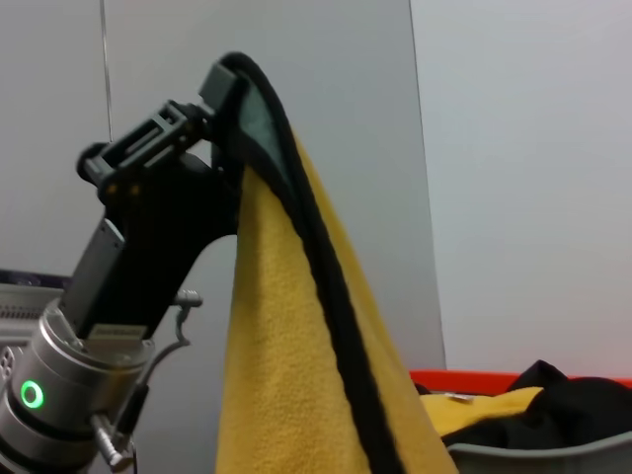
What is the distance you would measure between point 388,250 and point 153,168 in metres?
0.553

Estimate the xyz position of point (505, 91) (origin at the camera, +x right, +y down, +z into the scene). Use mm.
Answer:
(223, -180, 736)

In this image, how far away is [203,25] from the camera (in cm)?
68.3

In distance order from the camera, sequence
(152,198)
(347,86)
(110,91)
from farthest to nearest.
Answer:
1. (347,86)
2. (110,91)
3. (152,198)

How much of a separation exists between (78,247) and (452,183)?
0.466 metres

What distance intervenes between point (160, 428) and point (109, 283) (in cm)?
39.6

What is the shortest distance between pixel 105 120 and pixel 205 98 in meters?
0.432

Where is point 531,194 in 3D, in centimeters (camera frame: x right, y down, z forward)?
(24.9, -5.3, 71.5)

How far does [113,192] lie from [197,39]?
0.502 metres

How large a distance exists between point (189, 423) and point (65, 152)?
11.71 inches

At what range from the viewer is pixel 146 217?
23.7 cm

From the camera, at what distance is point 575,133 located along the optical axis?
67.5 centimetres

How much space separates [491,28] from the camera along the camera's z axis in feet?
2.454

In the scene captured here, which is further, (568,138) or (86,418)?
(568,138)

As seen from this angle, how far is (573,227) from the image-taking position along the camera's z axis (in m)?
0.680

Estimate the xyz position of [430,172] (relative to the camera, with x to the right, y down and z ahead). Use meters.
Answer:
(0.147, -0.090, 0.816)

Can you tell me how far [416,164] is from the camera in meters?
0.798

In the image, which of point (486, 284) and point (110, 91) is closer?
point (110, 91)

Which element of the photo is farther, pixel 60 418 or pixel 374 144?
pixel 374 144

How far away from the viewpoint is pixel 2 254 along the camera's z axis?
559 millimetres

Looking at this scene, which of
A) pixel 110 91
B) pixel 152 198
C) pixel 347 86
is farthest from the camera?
pixel 347 86

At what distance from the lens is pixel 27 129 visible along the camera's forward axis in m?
0.585

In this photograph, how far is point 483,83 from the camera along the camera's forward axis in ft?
2.484
